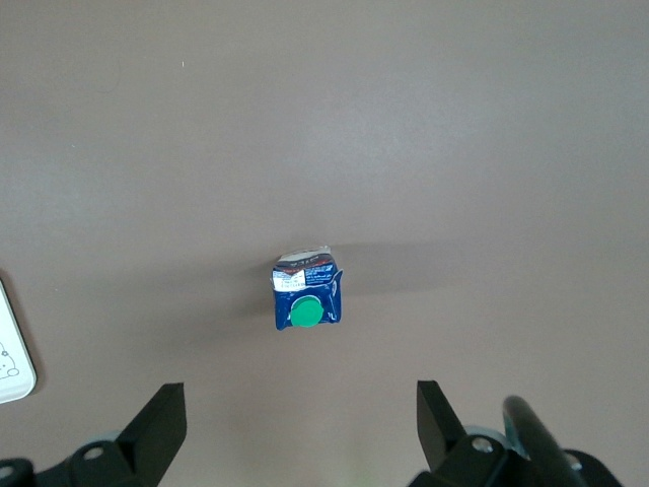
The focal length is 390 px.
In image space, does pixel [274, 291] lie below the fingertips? No.
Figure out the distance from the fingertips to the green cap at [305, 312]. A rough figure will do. I'd put it at 0.24 meters.
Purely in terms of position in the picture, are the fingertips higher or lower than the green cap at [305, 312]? In the picture, the fingertips appear lower than the green cap at [305, 312].
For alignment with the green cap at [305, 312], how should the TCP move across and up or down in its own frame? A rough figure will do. Move 0.01 meters left and 0.04 meters down.
